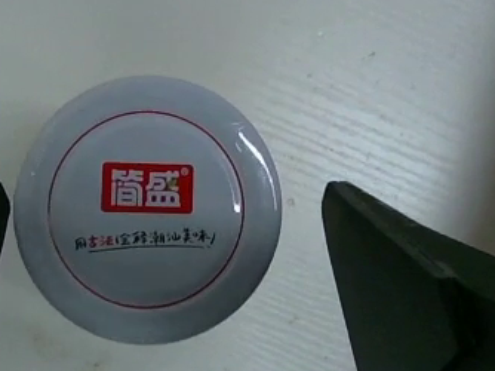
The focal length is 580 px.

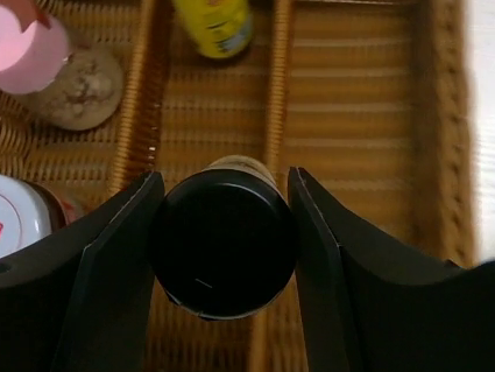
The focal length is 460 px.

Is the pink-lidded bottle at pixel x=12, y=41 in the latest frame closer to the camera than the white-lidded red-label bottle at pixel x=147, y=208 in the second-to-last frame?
no
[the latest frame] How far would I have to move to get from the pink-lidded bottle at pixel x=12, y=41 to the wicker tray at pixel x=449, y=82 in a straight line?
229mm
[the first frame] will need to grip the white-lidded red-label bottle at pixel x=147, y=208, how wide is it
61mm
